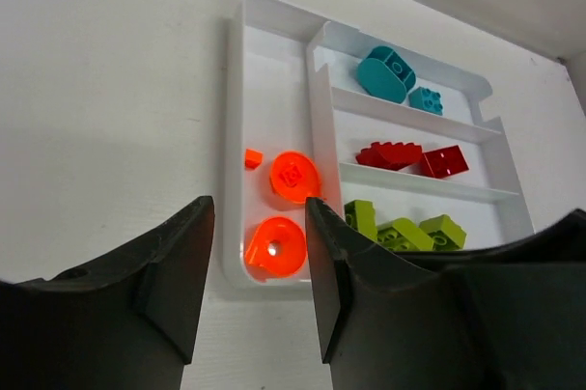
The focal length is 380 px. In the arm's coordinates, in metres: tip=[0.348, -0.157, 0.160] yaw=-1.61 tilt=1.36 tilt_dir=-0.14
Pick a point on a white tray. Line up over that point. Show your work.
White tray: pixel (294, 96)
Spot straight below the gripper: (184, 269)
Offset right in the picture ≈ 0.092 m
Offset up in the picture ≈ 0.176 m
Picture right, in the arm's axes = (cos(yaw), sin(yaw)) = (cos(-1.61), sin(-1.61)) = (-0.039, -0.999)
Picture up, in the arm's axes = (-sin(yaw), cos(yaw)) = (0.999, -0.039)
Move = offset right × picture right + offset up × picture up = 0.092 × (-0.039, -0.999) + 0.176 × (0.999, -0.039) = (0.172, -0.099) m
Goal = tip + move = (0.348, -0.157) + (0.172, -0.099) = (0.520, -0.256) m
Distance to move = √(0.172² + (-0.099)²) = 0.198 m
Lined up before the move (within 0.02 m)? 0.198 ≥ 0.02, so no
